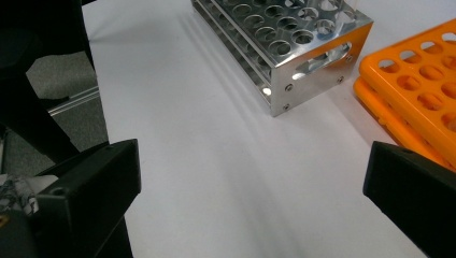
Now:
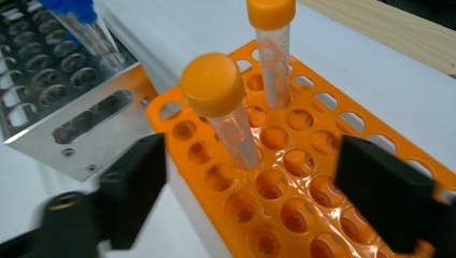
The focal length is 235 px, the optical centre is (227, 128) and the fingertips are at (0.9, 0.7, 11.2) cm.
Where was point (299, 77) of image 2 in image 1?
out of view
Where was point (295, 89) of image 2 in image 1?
out of view
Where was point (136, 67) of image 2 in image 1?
[369, 23]
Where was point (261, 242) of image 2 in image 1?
out of view
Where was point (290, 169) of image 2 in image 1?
out of view
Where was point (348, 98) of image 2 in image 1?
out of view
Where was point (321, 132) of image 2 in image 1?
out of view
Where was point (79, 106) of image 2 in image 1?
[322, 49]
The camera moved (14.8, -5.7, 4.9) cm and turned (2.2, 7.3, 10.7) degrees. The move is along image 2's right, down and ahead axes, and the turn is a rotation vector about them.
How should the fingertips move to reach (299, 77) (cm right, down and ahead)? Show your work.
In image 1: out of view, so can't triangulate
Estimated depth: about 18.3 cm
Right of the camera = (x - centre x) * depth / focal length = (299 - 227) * 18.3 / 235 = 5.6 cm
Down from the camera = (y - centre y) * depth / focal length = (77 - 128) * 18.3 / 235 = -4.0 cm
From the fingertips = (right, down, depth) - fingertips = (5.6, -4.0, 18.3) - (0.9, 0.7, 11.2) = (4.7, -4.7, 7.1) cm
Is that point where the fingertips would close? no
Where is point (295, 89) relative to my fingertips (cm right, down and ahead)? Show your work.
In image 1: out of view, so can't triangulate
Estimated depth: about 17.3 cm
Right of the camera = (x - centre x) * depth / focal length = (295 - 227) * 17.3 / 235 = 5.0 cm
Down from the camera = (y - centre y) * depth / focal length = (89 - 128) * 17.3 / 235 = -2.9 cm
From the fingertips = (right, down, depth) - fingertips = (5.0, -2.9, 17.3) - (0.9, 0.7, 11.2) = (4.1, -3.6, 6.1) cm
Is that point where the fingertips would close? no
